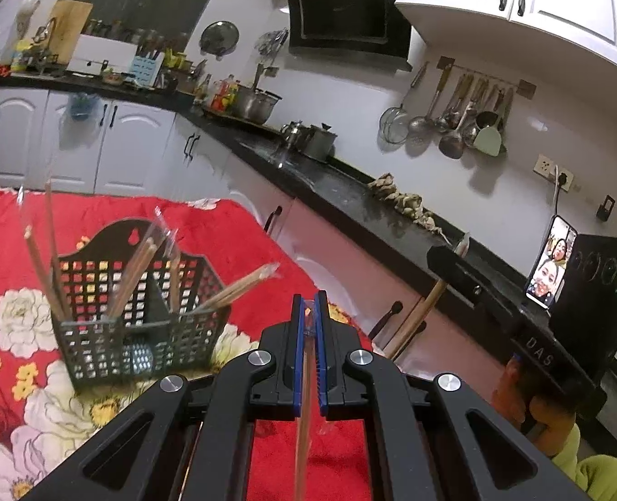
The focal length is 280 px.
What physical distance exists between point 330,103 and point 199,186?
0.799 metres

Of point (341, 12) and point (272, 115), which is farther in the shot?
point (272, 115)

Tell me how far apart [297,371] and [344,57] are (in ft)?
5.083

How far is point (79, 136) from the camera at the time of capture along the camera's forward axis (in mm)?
1066

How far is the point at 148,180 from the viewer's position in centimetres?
152.8

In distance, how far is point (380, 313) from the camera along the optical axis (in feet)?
1.731

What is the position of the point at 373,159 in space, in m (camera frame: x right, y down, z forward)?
(0.289, -0.397, 1.166)

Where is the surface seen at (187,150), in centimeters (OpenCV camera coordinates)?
(-59.4, -48.4, 122.0)

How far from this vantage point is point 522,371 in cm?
14.4

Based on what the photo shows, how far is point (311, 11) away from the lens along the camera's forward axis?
3.770 feet

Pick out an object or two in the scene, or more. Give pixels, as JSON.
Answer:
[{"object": "wrapped chopstick", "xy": [304, 426]}, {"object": "black counter", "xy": [351, 193]}, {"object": "black mesh utensil basket", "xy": [137, 312]}]

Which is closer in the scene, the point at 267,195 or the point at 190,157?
the point at 267,195

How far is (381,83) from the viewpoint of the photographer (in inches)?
43.77

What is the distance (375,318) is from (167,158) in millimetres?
1483

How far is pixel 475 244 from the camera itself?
0.869m

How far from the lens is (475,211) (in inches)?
34.50

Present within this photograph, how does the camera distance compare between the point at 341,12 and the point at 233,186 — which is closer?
the point at 233,186

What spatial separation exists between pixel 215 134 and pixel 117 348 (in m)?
0.980
